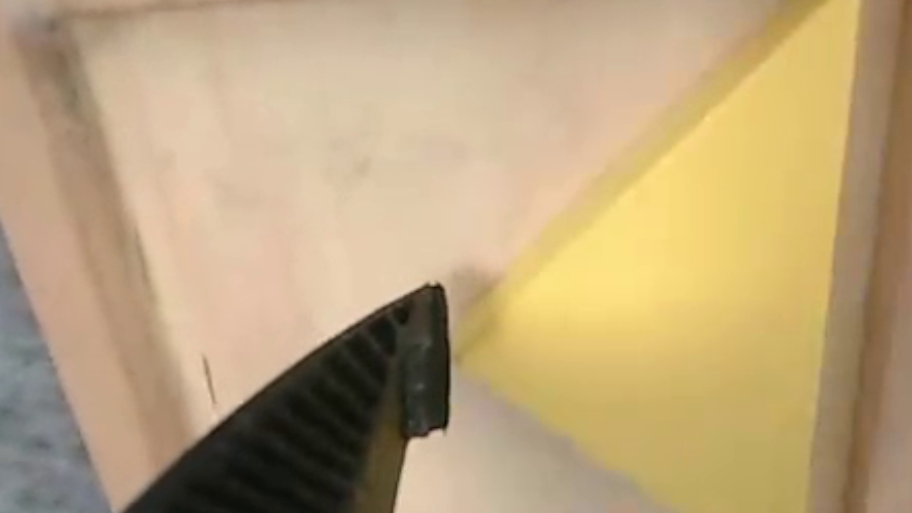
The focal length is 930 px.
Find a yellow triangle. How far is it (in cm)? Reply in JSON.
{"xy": [715, 295], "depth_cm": 13.8}
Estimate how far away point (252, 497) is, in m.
0.09
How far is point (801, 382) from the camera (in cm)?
14.6
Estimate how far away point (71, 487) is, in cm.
15.8
